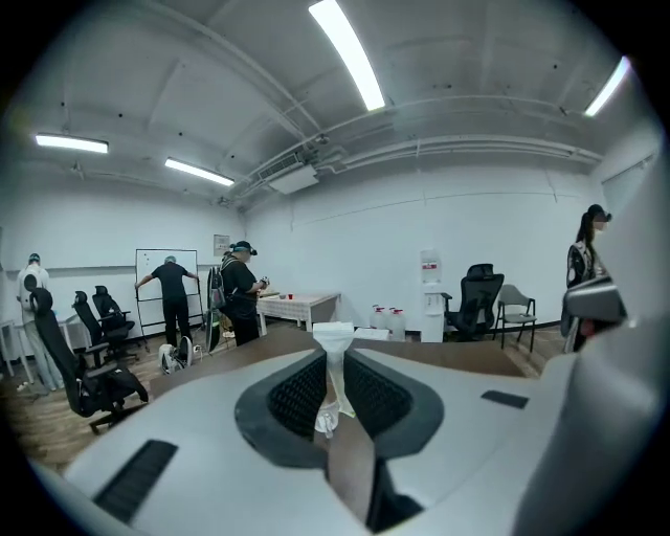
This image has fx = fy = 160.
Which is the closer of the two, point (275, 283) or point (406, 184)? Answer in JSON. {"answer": "point (406, 184)"}
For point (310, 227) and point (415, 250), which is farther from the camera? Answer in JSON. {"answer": "point (310, 227)"}
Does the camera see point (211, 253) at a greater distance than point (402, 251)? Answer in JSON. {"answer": true}
